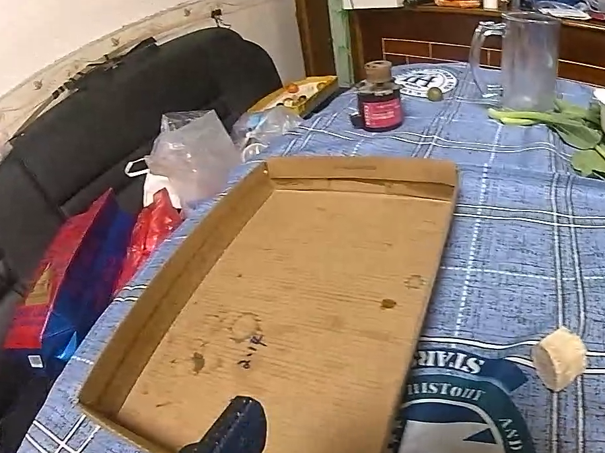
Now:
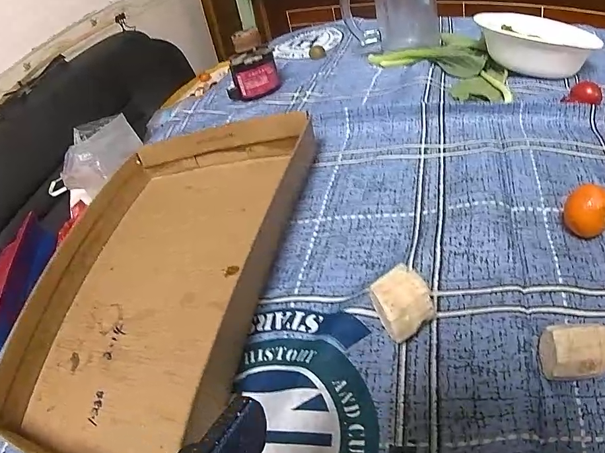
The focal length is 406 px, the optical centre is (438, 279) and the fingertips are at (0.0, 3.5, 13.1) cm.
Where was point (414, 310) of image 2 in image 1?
[574, 367]
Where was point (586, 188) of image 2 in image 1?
out of view
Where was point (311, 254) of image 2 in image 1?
[466, 302]
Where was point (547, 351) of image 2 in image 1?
out of view
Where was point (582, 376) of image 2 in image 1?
out of view
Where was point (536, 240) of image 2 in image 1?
out of view
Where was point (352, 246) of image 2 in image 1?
[504, 300]
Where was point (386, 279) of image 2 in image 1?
[552, 338]
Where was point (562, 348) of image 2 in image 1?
out of view
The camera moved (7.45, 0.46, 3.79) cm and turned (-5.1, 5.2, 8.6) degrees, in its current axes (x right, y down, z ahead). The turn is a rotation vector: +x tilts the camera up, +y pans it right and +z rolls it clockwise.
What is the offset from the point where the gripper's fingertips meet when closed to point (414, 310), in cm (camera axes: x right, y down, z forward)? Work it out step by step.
In image 1: (574, 367)
Lens distortion: too large to triangulate
Estimated depth: about 19.2 cm
Right of the camera = (x - centre x) * depth / focal length = (414 - 438) * 19.2 / 406 = -1.1 cm
Down from the camera = (y - centre y) * depth / focal length = (310 - 279) * 19.2 / 406 = 1.5 cm
From the fingertips = (right, down, depth) - fingertips = (-1.1, 1.5, 19.2) - (0.0, 3.5, 13.1) = (-1.1, -2.0, 6.1) cm
Between the fingers? no
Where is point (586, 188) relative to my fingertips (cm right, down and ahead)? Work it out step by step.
In image 1: out of view, so can't triangulate
Estimated depth: about 23.1 cm
Right of the camera: about 9.0 cm
Down from the camera: about -5.5 cm
From the fingertips = (right, down, depth) - fingertips = (9.0, -5.5, 23.1) - (0.0, 3.5, 13.1) = (9.0, -9.0, 10.0) cm
Between the fingers? no
